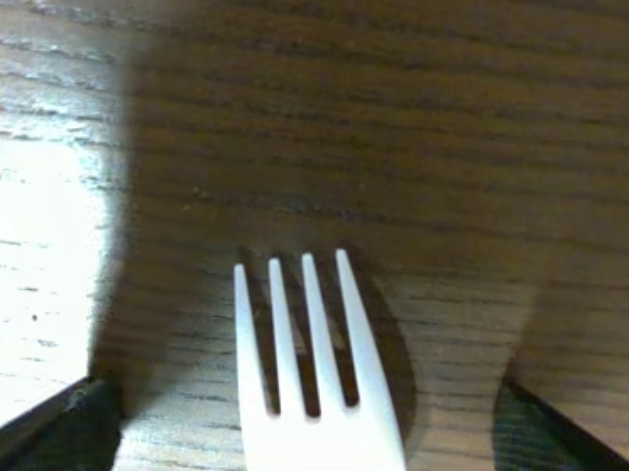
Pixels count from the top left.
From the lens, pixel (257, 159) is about 7.7 cm away.
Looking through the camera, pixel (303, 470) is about 9.1 cm away.
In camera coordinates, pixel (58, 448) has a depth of 7.6 cm.
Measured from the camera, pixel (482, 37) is 7.0 cm away.
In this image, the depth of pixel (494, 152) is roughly 7.7 cm.
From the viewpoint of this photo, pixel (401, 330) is 8.9 cm away.
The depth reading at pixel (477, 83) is 7.3 cm.
